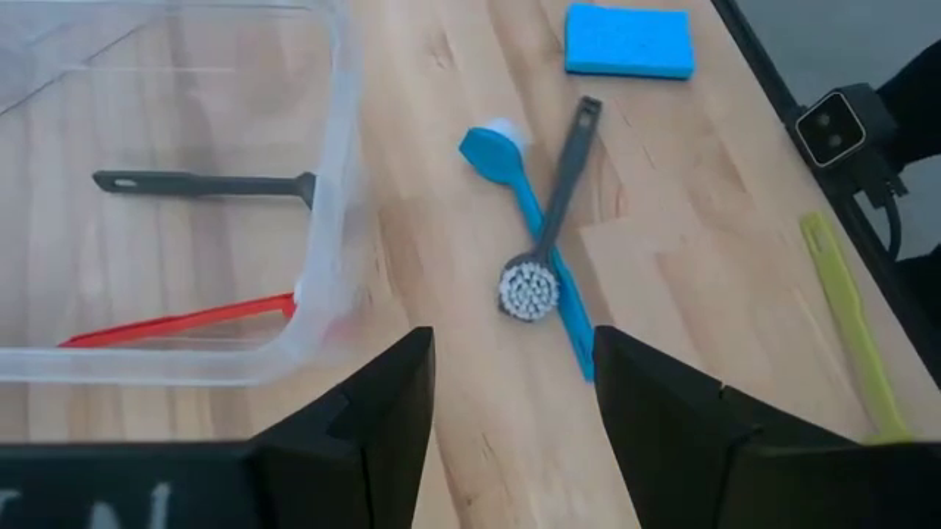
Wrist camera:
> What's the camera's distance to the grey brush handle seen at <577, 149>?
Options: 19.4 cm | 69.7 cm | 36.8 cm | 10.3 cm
36.8 cm
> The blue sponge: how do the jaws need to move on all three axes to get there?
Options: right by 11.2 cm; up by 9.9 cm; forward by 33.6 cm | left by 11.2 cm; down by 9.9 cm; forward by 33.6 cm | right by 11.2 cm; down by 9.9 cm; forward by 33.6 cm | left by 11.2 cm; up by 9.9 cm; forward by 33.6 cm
right by 11.2 cm; up by 9.9 cm; forward by 33.6 cm
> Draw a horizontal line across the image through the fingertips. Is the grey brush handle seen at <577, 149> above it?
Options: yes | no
yes
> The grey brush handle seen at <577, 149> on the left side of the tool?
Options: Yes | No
No
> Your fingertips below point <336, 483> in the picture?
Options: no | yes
no
